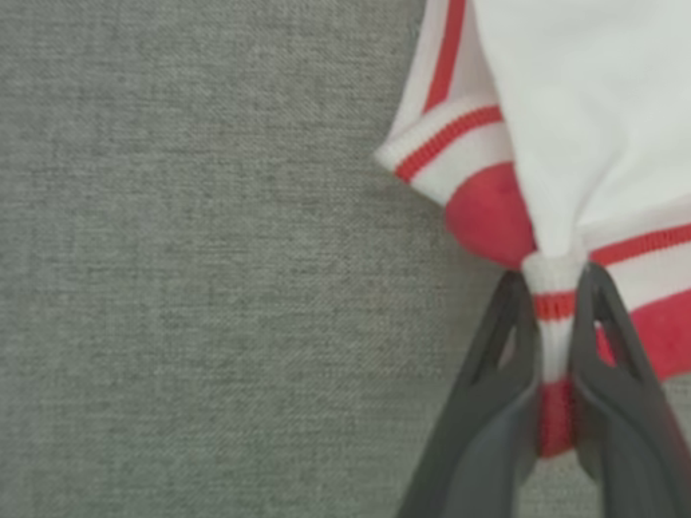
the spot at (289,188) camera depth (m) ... 0.145
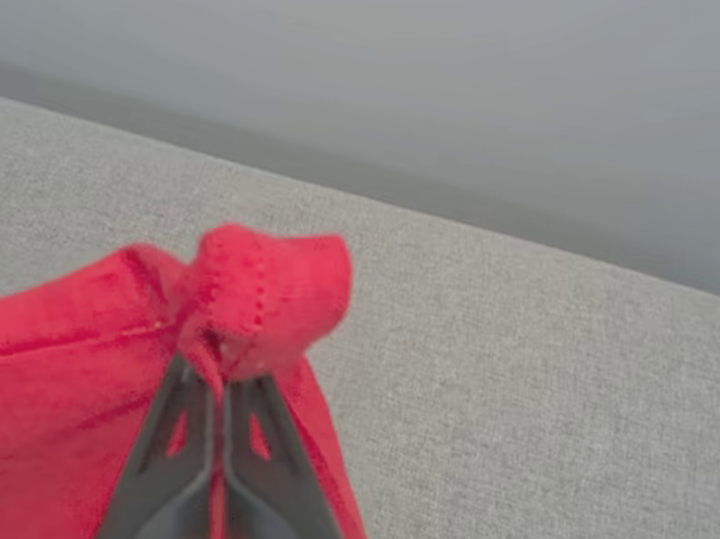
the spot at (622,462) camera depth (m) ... 0.338
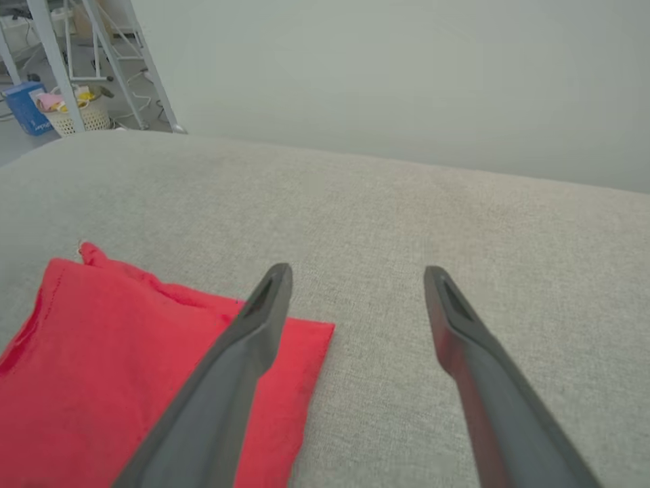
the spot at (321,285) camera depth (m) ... 0.277
